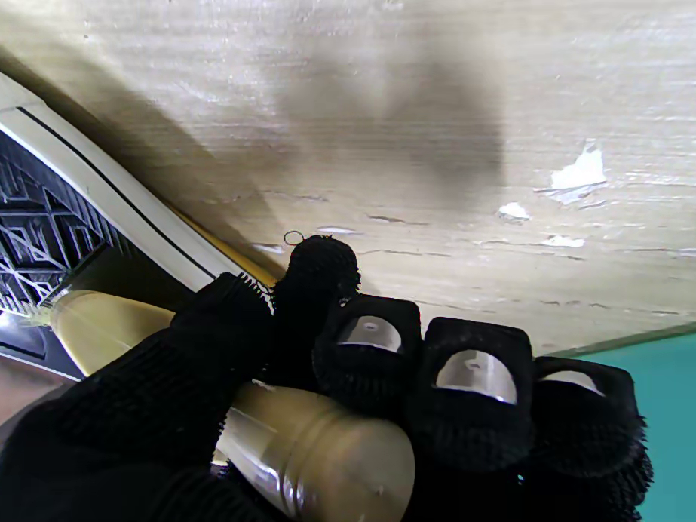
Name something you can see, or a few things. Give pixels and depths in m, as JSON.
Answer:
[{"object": "brush handle", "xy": [301, 448], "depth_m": 0.068}]

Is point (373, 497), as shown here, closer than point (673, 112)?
Yes

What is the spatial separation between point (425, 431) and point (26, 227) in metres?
0.152

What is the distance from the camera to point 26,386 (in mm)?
658

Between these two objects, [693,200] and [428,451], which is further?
[693,200]

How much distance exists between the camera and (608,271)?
0.154 m

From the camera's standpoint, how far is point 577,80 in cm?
9.9

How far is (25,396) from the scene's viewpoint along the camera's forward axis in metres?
0.648

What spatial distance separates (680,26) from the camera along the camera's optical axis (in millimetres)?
84

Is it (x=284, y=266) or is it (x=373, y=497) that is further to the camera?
(x=284, y=266)

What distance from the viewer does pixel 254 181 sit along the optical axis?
0.545ft

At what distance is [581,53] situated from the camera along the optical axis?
0.094m

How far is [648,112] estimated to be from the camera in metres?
0.101

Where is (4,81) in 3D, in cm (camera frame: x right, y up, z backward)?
(-11.1, 5.8, -13.4)

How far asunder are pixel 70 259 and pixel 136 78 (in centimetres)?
6.9

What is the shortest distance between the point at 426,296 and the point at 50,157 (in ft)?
0.531

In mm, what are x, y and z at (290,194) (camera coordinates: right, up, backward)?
(-23, 27, -167)

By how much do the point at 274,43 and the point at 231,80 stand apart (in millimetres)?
21
